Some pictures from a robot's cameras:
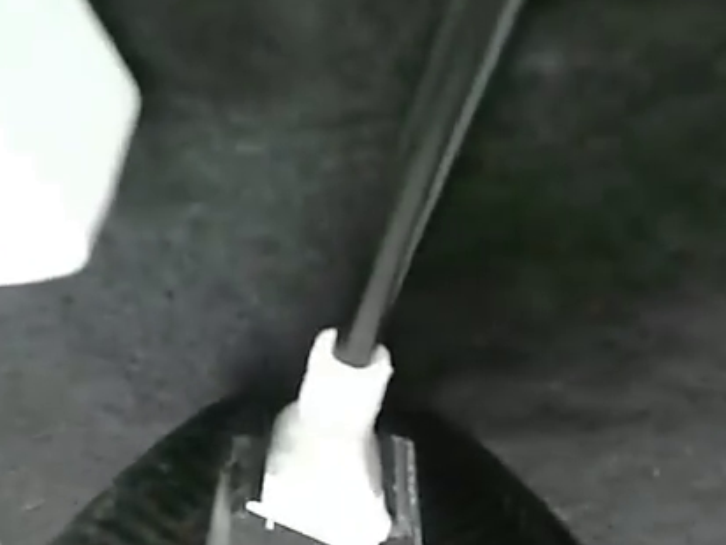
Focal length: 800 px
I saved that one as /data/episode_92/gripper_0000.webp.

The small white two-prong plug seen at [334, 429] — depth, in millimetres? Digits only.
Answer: 110
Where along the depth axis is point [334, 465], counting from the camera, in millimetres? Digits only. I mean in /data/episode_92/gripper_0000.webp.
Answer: 113
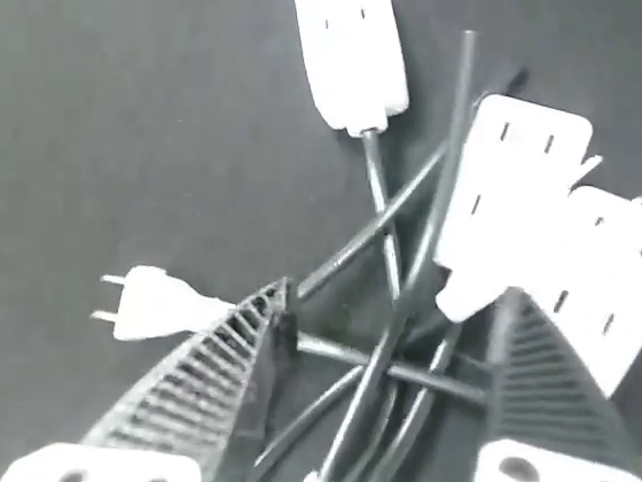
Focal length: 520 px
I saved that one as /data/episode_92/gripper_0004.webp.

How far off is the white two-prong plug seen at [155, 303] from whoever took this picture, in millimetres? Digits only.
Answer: 182
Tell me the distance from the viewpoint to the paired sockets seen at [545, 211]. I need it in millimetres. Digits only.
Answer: 137
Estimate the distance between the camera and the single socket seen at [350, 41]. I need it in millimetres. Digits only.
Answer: 165
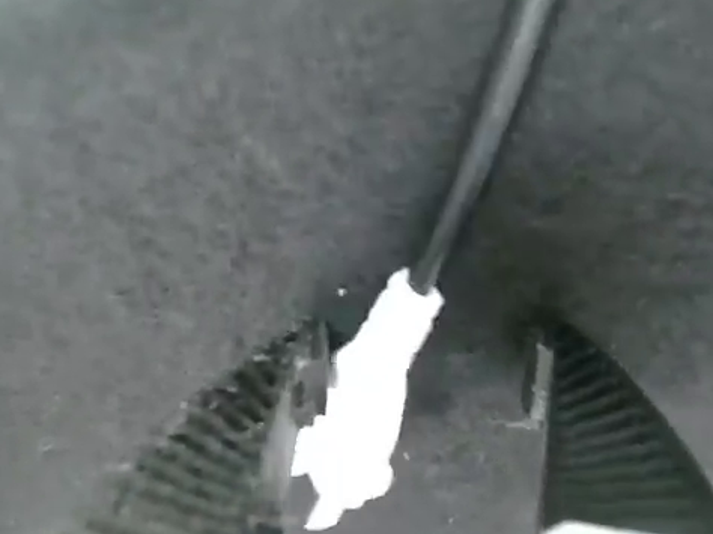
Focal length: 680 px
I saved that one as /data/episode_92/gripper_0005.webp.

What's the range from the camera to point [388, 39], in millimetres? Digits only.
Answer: 85
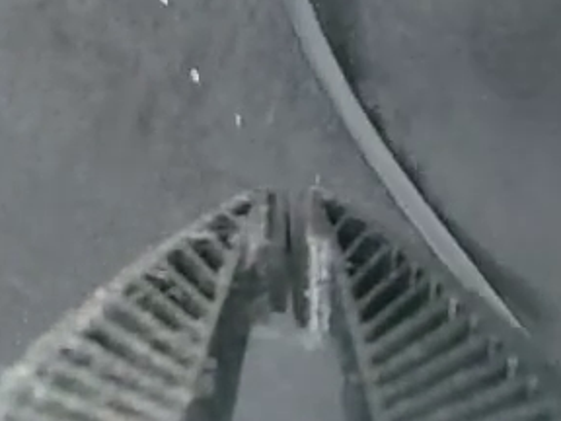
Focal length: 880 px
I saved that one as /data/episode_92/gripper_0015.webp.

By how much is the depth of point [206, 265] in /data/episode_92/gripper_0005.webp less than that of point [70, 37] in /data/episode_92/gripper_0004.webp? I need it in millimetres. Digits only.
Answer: 103
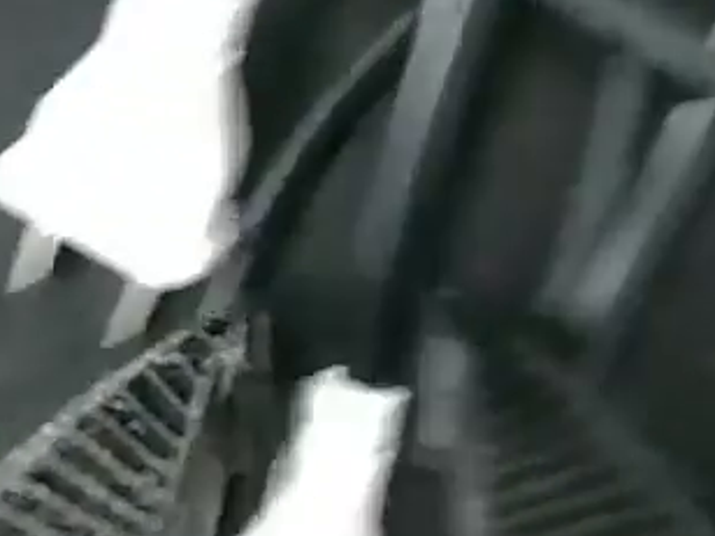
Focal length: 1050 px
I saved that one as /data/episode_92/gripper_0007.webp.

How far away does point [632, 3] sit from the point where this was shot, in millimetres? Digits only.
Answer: 102
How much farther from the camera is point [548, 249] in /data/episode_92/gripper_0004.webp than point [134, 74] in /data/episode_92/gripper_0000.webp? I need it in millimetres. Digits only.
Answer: 61
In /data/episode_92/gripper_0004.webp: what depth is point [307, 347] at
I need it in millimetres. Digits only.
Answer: 163
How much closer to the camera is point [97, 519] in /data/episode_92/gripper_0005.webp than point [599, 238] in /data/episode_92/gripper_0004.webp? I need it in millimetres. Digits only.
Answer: 47
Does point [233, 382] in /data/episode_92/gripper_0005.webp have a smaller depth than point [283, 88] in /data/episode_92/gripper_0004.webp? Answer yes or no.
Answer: Yes
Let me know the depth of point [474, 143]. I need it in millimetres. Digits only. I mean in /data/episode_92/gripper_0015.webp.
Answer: 166
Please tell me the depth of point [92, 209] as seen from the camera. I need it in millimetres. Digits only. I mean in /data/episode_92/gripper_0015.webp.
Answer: 181
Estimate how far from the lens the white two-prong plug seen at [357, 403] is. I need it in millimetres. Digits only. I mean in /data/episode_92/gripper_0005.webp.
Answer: 126
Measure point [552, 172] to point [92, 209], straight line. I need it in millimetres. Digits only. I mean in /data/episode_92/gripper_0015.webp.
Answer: 91
